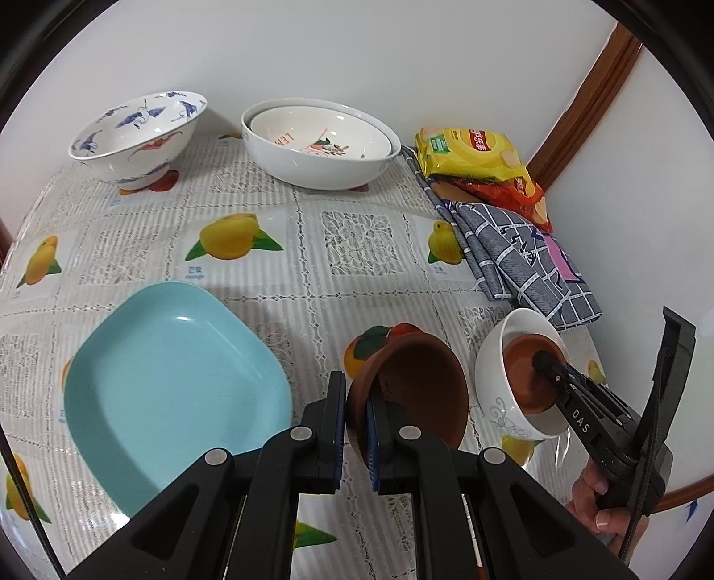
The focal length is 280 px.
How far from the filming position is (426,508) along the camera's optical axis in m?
0.05

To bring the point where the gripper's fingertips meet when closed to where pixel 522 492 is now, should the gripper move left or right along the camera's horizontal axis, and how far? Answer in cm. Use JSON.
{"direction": "right", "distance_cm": 4.5}

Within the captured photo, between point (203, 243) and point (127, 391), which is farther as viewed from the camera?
point (203, 243)

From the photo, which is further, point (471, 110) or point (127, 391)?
point (471, 110)

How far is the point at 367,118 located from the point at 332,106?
57mm

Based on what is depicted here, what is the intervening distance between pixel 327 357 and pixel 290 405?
0.07 metres

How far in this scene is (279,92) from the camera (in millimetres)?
291

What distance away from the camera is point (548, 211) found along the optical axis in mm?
513

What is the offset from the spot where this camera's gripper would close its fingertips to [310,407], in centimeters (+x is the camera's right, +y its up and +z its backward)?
(-1.5, 0.0, 3.6)

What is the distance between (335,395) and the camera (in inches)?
3.83

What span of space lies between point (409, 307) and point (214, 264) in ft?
0.59

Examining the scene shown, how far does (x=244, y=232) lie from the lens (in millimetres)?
229

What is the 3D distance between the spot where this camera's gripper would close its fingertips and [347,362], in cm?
7.7

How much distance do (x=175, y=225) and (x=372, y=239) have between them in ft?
0.67

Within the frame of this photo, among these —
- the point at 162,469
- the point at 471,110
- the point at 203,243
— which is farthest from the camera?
the point at 471,110

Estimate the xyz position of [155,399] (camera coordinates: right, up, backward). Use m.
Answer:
(-0.130, -0.058, -0.140)

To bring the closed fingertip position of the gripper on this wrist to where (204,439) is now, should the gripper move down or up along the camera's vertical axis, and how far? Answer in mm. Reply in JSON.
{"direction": "down", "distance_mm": 45}

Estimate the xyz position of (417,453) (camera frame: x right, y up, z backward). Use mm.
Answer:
(18, -40, -68)

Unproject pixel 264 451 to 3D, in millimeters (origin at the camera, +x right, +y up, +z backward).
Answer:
(-25, -40, -68)

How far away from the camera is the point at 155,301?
0.499ft

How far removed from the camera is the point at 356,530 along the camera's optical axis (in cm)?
14.6

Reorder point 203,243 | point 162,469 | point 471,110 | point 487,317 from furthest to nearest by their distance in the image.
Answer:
point 471,110 > point 487,317 > point 203,243 > point 162,469

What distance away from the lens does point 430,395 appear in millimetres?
136

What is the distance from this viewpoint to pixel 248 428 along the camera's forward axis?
0.15m

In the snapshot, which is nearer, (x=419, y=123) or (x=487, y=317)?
(x=487, y=317)

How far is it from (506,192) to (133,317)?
50.9cm

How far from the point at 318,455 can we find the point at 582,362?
1.429 ft
